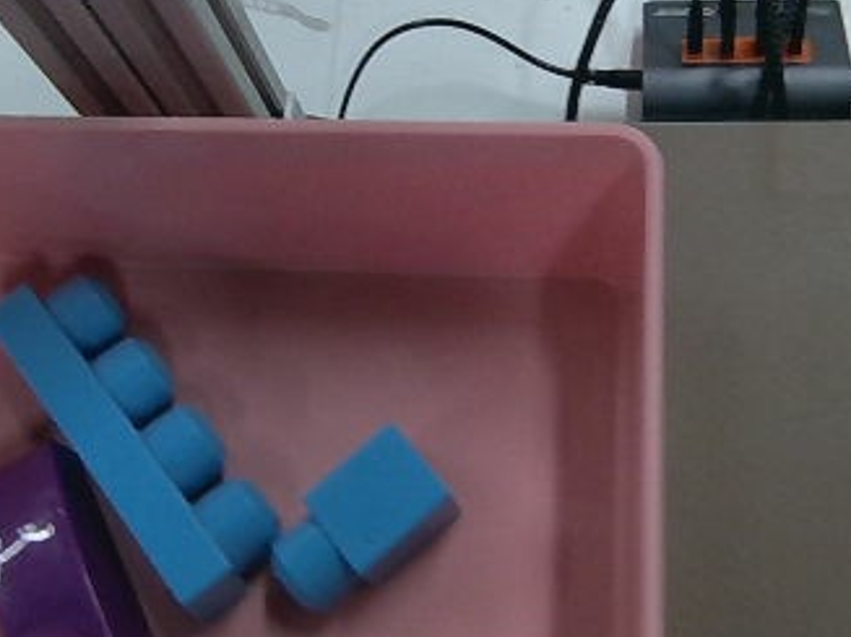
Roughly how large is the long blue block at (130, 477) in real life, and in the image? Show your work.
True size ≈ 13.1 cm
Endpoints: (5, 300), (222, 608)
Apparent size = sqrt((222 - 5)^2 + (608 - 300)^2) = 377 px
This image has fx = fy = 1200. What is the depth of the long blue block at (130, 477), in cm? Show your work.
Depth = focal length * true size / apparent size = 1200 * 13.1 / 377 = 41.7 cm
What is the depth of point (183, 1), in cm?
34.5
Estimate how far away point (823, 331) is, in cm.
41.6
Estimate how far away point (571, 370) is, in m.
0.42
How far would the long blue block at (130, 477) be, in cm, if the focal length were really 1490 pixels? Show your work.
Depth = focal length * true size / apparent size = 1490 * 13.1 / 377 = 51.8 cm
